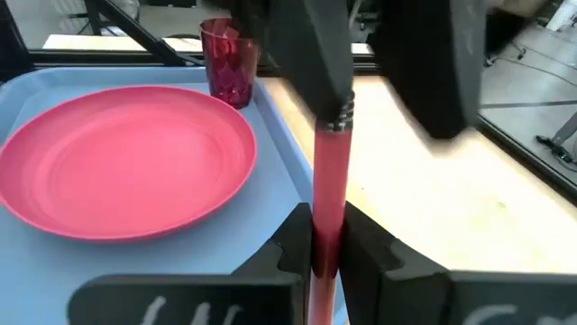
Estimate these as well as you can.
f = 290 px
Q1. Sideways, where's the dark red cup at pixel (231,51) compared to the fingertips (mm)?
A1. Left 90 mm.

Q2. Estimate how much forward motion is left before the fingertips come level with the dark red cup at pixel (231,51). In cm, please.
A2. 31.9 cm.

